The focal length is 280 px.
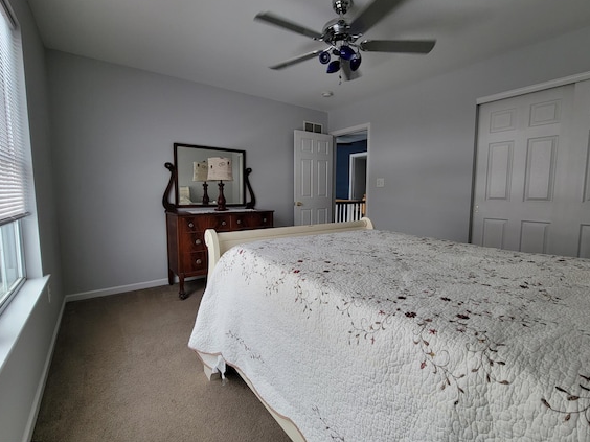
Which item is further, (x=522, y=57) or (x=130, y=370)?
(x=522, y=57)

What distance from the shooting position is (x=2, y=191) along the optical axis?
1.30 metres

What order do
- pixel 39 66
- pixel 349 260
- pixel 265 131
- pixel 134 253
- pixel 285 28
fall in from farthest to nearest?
pixel 265 131
pixel 134 253
pixel 39 66
pixel 285 28
pixel 349 260

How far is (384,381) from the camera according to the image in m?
0.75

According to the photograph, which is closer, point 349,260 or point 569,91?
point 349,260

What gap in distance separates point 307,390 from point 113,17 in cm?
281

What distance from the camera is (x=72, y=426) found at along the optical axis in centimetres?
131

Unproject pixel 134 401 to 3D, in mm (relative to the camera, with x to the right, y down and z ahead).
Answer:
(-851, 958, 1473)

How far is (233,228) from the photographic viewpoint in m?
3.19

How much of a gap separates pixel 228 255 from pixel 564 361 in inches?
54.1

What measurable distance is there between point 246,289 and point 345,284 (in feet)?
1.82

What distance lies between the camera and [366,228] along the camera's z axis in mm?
2460

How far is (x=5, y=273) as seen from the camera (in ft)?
4.95

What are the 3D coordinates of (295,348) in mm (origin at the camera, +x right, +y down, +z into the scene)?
(2, 481, 1047)

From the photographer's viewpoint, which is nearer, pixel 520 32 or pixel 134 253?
pixel 520 32

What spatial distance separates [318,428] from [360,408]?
0.79 feet

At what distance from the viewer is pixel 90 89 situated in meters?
2.73

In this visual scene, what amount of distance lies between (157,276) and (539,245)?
3974 millimetres

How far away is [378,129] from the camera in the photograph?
3.82m

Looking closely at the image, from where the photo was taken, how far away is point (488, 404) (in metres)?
0.56

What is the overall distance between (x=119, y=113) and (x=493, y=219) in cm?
405

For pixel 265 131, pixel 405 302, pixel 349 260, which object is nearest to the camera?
pixel 405 302

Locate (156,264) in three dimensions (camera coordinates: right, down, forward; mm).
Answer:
(-1609, 508, 3210)
